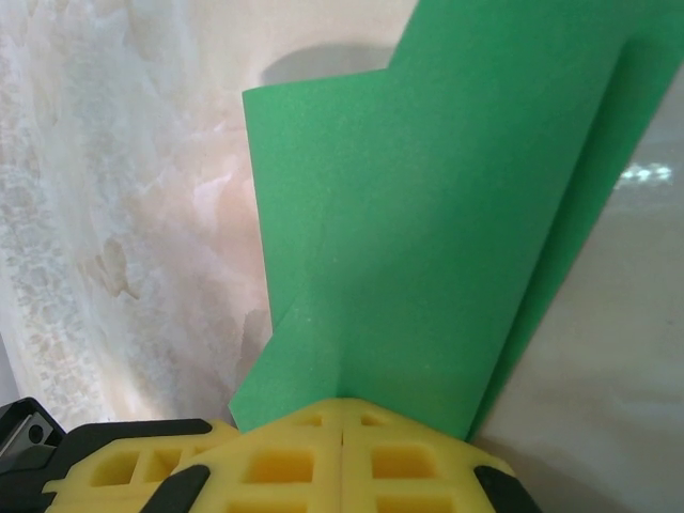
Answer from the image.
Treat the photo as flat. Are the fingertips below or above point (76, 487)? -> above
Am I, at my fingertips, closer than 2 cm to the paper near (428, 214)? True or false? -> false
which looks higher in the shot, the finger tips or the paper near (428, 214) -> the paper near (428, 214)
